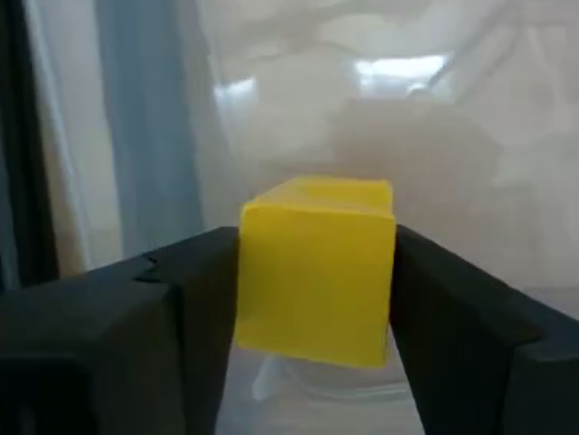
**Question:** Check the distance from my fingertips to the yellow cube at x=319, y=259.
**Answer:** Around 15 mm

